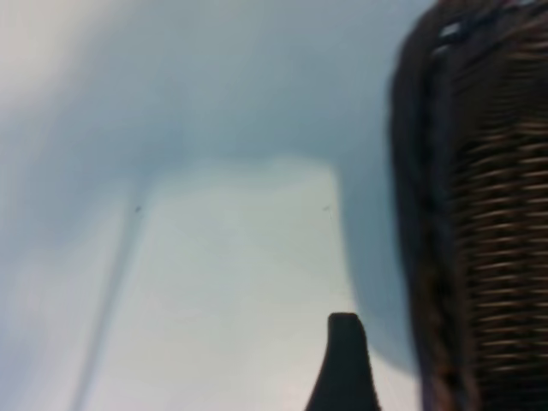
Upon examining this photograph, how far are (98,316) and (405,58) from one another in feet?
0.684

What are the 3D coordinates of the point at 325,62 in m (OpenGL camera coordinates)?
(0.023, 0.066, -0.223)

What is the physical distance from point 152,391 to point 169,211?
0.324 feet

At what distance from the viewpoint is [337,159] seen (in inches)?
9.10

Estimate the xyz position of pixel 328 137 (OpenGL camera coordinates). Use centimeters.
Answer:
(2.5, 2.9, -22.9)

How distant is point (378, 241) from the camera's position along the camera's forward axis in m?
0.233

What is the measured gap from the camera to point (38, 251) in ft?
0.789

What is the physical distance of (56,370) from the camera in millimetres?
241

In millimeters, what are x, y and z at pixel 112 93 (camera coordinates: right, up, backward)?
(-86, 52, -229)

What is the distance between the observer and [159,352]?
240mm

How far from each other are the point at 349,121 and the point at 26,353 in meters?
0.214

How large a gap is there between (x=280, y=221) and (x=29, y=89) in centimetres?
14.6

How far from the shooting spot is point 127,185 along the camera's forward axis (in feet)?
0.778

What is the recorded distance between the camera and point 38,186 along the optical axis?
0.238 m

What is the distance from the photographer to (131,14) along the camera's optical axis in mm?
221

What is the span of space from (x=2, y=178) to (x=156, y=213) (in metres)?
0.085

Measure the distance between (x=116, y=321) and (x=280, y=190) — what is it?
11.3 cm

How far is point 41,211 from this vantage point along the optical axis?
239mm
